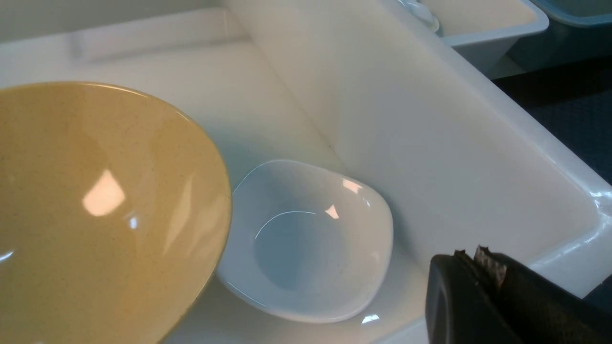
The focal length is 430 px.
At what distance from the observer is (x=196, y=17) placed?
0.53m

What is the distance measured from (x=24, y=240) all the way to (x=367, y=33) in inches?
11.02

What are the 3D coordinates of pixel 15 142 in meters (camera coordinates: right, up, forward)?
(-0.204, 0.025, 0.301)

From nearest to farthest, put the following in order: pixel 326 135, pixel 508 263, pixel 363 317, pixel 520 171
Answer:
pixel 508 263 → pixel 520 171 → pixel 363 317 → pixel 326 135

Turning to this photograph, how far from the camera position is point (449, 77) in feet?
0.83

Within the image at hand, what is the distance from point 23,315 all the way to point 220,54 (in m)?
0.32

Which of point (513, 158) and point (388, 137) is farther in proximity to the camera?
point (388, 137)

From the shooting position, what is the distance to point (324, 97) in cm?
39.1

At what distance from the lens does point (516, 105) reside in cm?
24.2

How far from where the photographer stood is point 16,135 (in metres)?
0.30

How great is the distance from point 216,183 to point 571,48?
1.596 feet

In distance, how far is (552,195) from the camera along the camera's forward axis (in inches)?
8.50

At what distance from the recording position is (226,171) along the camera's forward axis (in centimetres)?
26.9

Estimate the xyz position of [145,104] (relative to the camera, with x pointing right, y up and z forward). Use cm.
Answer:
(-11.6, 5.2, 30.8)

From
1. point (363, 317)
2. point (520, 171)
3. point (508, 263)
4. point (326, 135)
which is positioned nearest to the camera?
point (508, 263)

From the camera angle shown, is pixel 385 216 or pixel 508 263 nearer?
pixel 508 263

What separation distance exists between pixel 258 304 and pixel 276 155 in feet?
0.53

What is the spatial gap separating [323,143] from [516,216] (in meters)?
0.21

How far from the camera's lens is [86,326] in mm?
275

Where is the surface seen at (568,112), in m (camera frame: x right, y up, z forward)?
(0.305, 0.077, 0.510)

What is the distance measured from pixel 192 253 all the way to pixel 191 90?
0.23 m

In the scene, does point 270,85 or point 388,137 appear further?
point 270,85

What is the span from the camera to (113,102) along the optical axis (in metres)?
0.31
